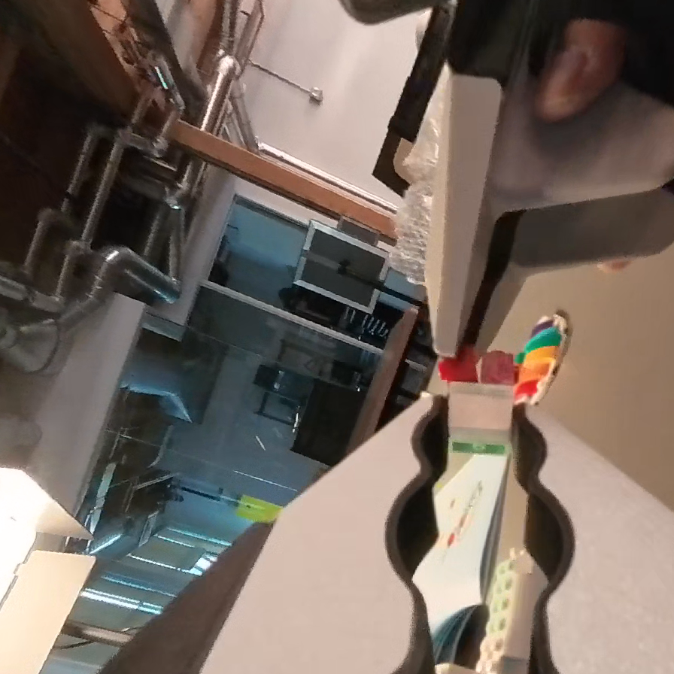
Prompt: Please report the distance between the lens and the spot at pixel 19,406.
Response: ~5061 millimeters

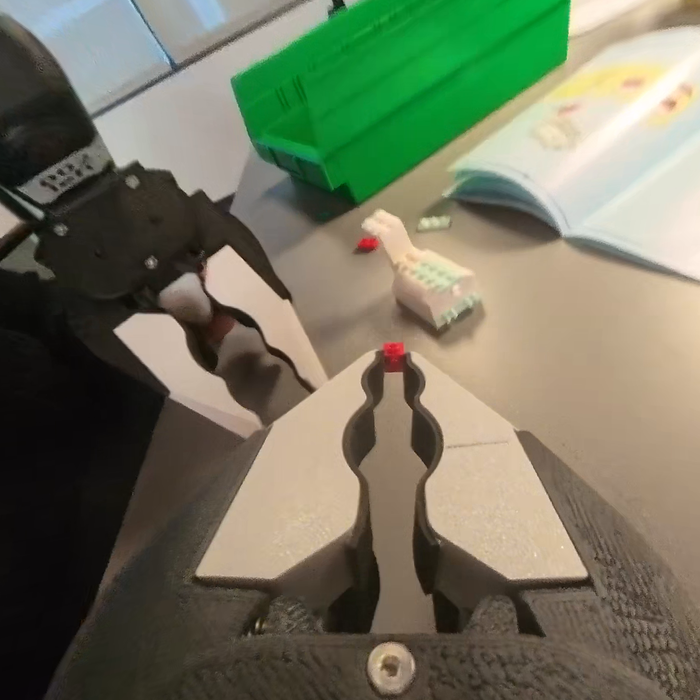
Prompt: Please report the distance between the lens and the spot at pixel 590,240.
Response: ~222 millimeters

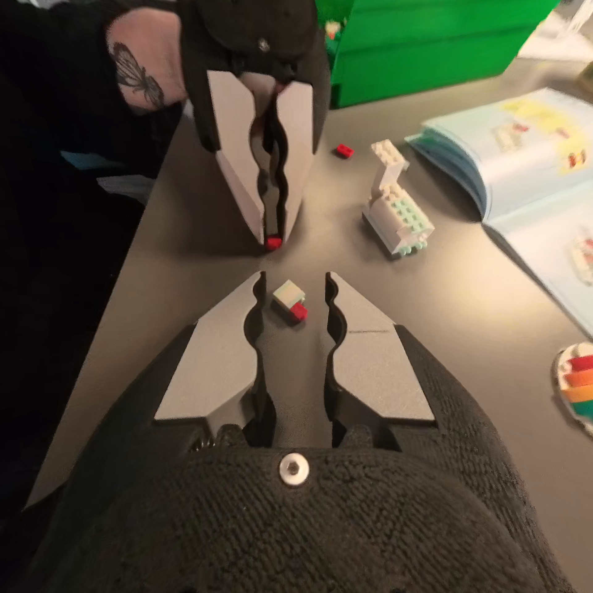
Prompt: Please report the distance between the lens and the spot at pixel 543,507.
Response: ~135 millimeters

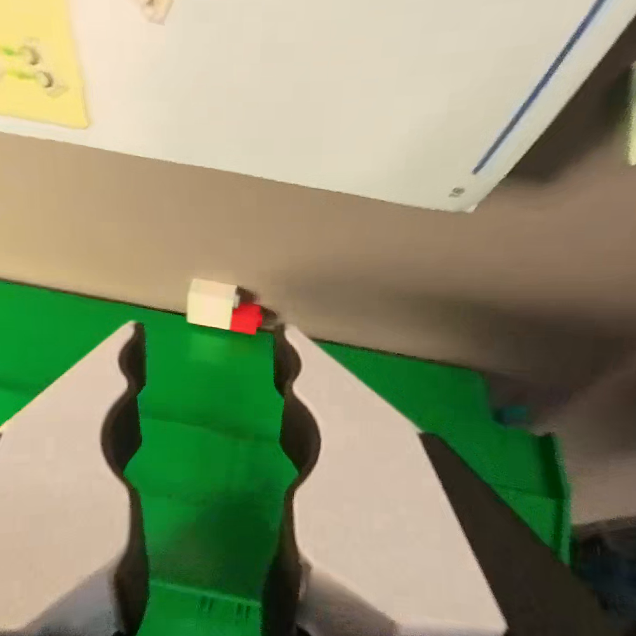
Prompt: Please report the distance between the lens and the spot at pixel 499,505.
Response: ~84 millimeters

